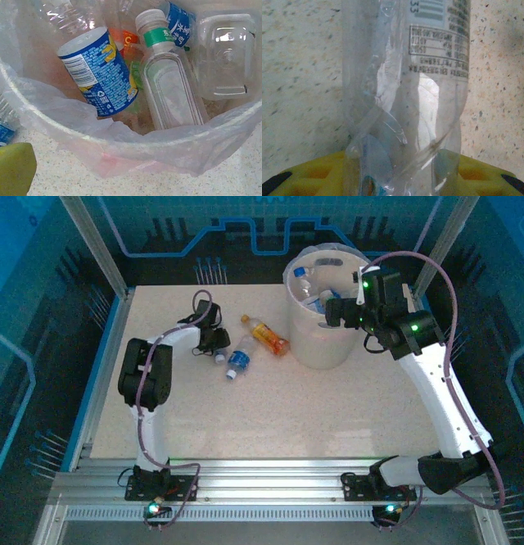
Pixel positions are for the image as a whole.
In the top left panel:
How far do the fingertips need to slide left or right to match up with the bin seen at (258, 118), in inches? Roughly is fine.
Right: 3 in
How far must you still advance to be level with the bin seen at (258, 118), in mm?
58 mm
